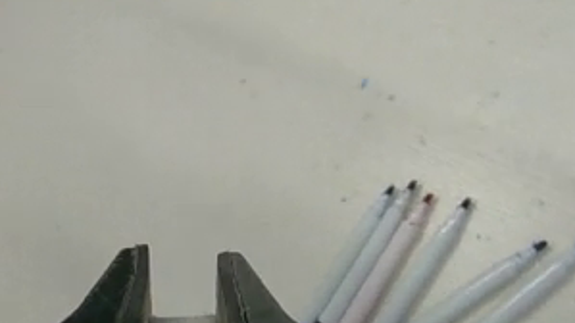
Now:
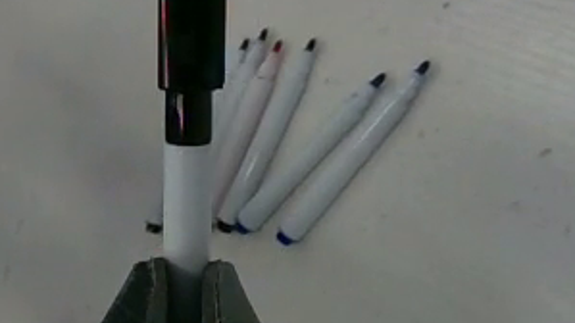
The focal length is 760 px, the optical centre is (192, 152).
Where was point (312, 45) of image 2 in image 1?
[467, 203]
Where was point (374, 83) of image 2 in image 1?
[536, 247]
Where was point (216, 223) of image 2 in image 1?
out of view
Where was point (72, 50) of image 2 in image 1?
[161, 157]
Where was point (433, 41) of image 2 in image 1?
out of view
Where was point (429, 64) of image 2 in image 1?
out of view
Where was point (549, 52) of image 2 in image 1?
out of view
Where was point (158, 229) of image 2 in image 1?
out of view
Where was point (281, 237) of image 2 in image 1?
out of view
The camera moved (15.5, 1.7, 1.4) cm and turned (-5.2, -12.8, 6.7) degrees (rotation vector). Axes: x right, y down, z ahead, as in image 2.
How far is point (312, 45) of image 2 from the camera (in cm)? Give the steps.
Match in image 1: (467, 203)
Lens distortion: small
With the camera's turn undone = (467, 203) rotated by (5.2, 12.8, -6.7) degrees = (680, 89)
Parallax in x = 680 - 312 = 368 px
Pixels from centre = 680 - 192 = 488 px
Depth = (focal length · move right - pixels from centre · move ahead) / parallax = (760 · 15.5 - 488 · 1.4) / 368 = (11780 - 683.2) / 368 = 11096.8 / 368 = 30.2 cm
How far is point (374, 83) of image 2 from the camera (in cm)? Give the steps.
Match in image 1: (536, 247)
Lens distortion: small
With the camera's turn undone = (536, 247) rotated by (5.2, 12.8, -6.7) degrees = (771, 129)
Parallax in x = 771 - 374 = 397 px
Pixels from centre = 771 - 192 = 579 px
Depth = (focal length · move right - pixels from centre · move ahead) / parallax = (760 · 15.5 - 579 · 1.4) / 397 = (11780 - 810.6) / 397 = 10969.4 / 397 = 27.6 cm
